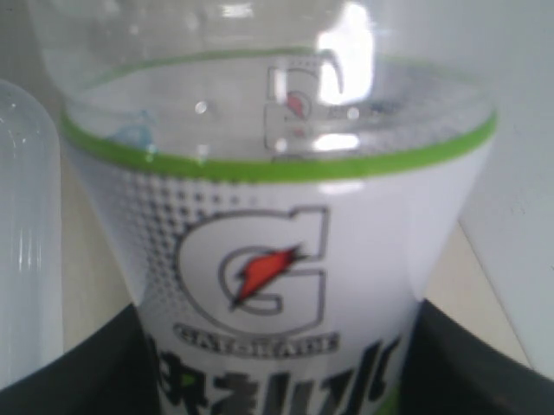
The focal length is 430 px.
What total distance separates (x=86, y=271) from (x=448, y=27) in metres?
0.264

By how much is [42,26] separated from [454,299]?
307 mm

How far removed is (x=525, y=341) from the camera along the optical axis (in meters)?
0.287

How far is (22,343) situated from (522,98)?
0.937 ft

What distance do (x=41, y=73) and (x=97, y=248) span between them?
0.098 m

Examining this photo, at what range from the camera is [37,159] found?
7.64 inches

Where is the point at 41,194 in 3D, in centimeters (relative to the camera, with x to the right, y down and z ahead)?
(-10.3, 0.2, 18.9)

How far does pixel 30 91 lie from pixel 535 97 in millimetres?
276

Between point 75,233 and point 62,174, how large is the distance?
3.0cm

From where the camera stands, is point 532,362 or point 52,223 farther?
point 532,362

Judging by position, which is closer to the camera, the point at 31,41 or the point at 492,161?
the point at 31,41

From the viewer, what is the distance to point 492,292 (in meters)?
0.316

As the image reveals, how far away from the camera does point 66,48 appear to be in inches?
9.17

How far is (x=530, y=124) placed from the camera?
10.14 inches

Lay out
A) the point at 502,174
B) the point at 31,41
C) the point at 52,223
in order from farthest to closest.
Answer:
the point at 502,174
the point at 31,41
the point at 52,223

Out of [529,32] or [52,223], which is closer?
[52,223]

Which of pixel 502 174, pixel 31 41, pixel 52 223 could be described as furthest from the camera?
pixel 502 174

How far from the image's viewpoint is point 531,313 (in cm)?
27.9

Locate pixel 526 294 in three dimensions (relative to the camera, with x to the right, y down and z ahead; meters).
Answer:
(0.163, 0.067, 0.280)

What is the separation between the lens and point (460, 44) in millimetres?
283

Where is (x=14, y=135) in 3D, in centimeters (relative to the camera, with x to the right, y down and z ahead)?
(-11.9, -2.5, 19.6)

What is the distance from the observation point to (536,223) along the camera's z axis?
26.6cm

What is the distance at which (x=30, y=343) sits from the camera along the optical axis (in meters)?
0.165
